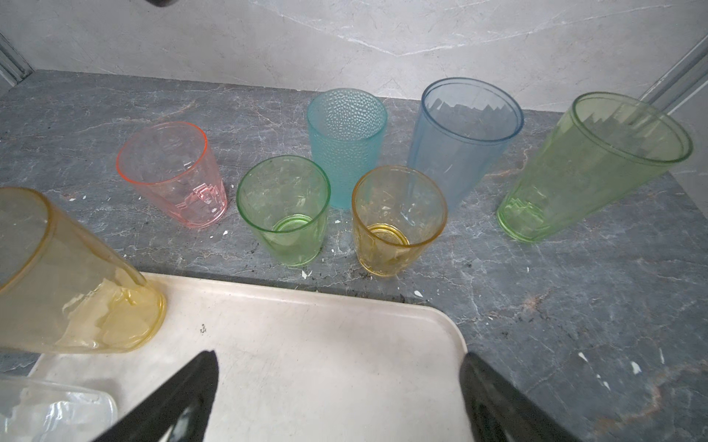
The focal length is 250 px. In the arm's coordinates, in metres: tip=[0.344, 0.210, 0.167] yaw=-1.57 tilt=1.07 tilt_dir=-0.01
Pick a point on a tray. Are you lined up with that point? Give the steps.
Tray: at (335, 367)
Where the gripper would land if it went straight down: (339, 386)
Offset right in the image ≈ -0.003 m
Offset up in the image ≈ 0.014 m
Image right, in the arm's axes = (cos(yaw), sin(yaw)) = (cos(-1.57), sin(-1.57)) = (0.001, -1.000)
Image up, in the arm's axes = (-sin(yaw), cos(yaw)) = (1.000, 0.001)
Move = offset right * image right + offset up * image up = -0.003 * (0.001, -1.000) + 0.014 * (1.000, 0.001) = (0.014, 0.003) m
New position = tip + move = (0.344, 0.210) + (0.014, 0.003) = (0.358, 0.213) m
Length of the move = sqrt(0.014^2 + 0.003^2) = 0.014 m
Lined up (within 0.02 m)? 0.014 < 0.02, so yes
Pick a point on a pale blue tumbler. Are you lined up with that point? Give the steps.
Pale blue tumbler: at (343, 155)
Where the gripper would land if it went straight down: (339, 386)
Offset right in the image ≈ 0.000 m
Offset up in the image ≈ 0.170 m
Image right, in the arm's axes = (cos(yaw), sin(yaw)) = (cos(-1.57), sin(-1.57)) = (0.001, -1.000)
Image up, in the arm's axes = (-sin(yaw), cos(yaw)) = (1.000, 0.001)
Move = offset right * image right + offset up * image up = 0.000 * (0.001, -1.000) + 0.170 * (1.000, 0.001) = (0.170, 0.000) m
New position = tip + move = (0.344, 0.210) + (0.170, 0.000) = (0.514, 0.210) m
Length of the move = sqrt(0.170^2 + 0.000^2) = 0.170 m
Lined up (within 0.02 m)? 0.170 >= 0.02, so no
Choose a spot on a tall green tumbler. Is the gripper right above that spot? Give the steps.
Tall green tumbler: at (615, 126)
Where the gripper would land if it went straight down: (339, 386)
Offset right in the image ≈ 0.254 m
Offset up in the image ≈ 0.189 m
Image right, in the arm's axes = (cos(yaw), sin(yaw)) = (cos(-1.57), sin(-1.57)) = (0.001, -1.000)
Image up, in the arm's axes = (-sin(yaw), cos(yaw)) = (1.000, 0.001)
Move = offset right * image right + offset up * image up = 0.254 * (0.001, -1.000) + 0.189 * (1.000, 0.001) = (0.189, -0.254) m
New position = tip + move = (0.344, 0.210) + (0.189, -0.254) = (0.533, -0.044) m
Length of the move = sqrt(0.189^2 + (-0.254)^2) = 0.317 m
Lined up (within 0.02 m)? 0.317 >= 0.02, so no
